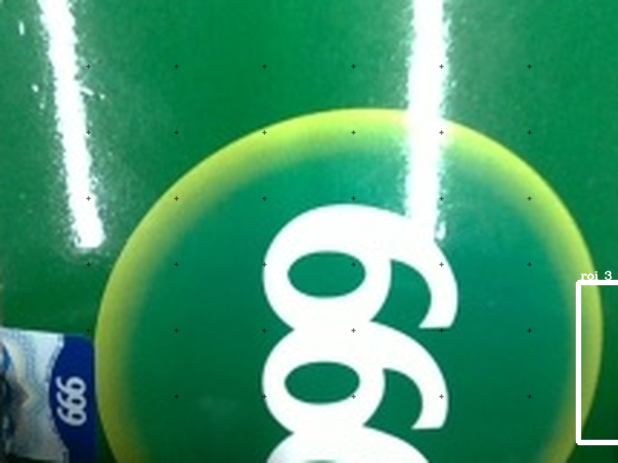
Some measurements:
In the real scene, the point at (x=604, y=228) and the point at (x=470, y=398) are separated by 0.9 inches, point to point.
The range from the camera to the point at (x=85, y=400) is 2.6 inches.
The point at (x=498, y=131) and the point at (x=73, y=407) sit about 2.1 inches from each other.
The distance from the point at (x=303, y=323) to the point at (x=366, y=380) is 0.4 inches.
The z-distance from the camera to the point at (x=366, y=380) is 2.7 inches.
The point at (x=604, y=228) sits 2.7 inches from the camera.
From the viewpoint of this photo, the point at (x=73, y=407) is 2.6 inches away.
